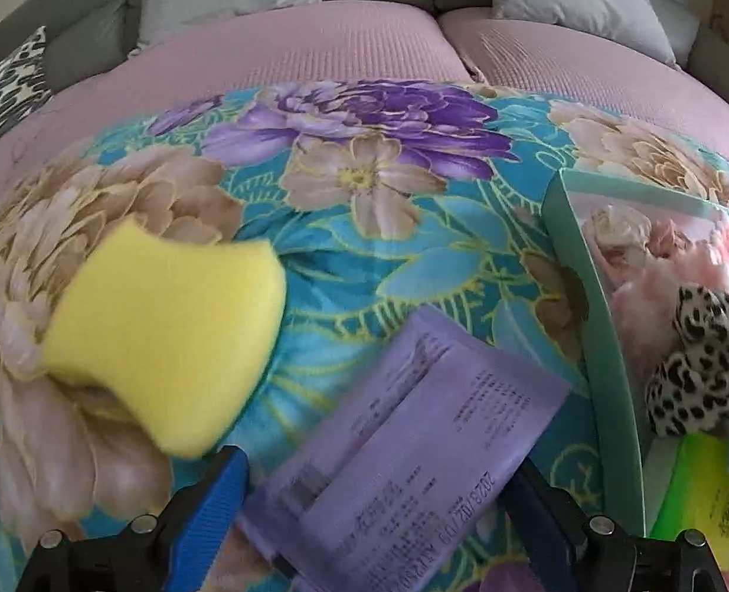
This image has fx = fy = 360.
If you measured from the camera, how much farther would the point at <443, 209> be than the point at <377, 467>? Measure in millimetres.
The point at <443, 209> sits 68 mm further back.
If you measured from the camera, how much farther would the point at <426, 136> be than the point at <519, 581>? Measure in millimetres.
The point at <426, 136> sits 125 mm further back.
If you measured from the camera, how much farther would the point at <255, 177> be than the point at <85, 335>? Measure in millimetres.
The point at <255, 177> sits 90 mm further back.
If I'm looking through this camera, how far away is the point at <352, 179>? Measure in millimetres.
Looks like 185 mm.
